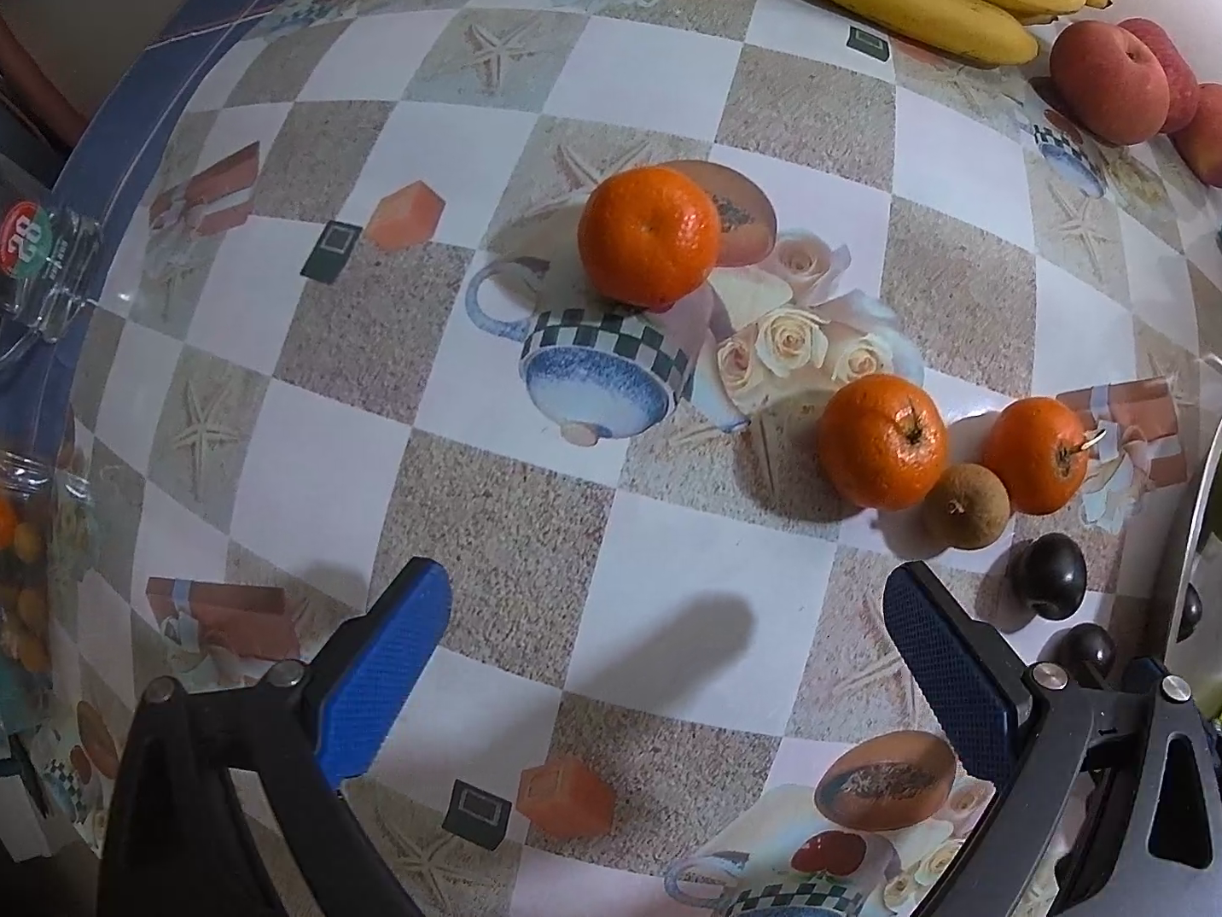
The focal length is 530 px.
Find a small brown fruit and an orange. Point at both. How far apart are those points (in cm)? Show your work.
Small brown fruit: pixel (968, 502), depth ≈ 12.7 cm
Orange: pixel (651, 224), depth ≈ 12.9 cm
Difference across the image ≈ 11.5 cm
Depth difference = 12.9 - 12.7 = 0.2 cm
Total distance = √(difference across the image² + depth difference²) = √(11.5² + 0.2²) = 11.5 cm
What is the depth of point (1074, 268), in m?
0.17
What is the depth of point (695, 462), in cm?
15.0
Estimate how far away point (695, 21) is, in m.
0.18
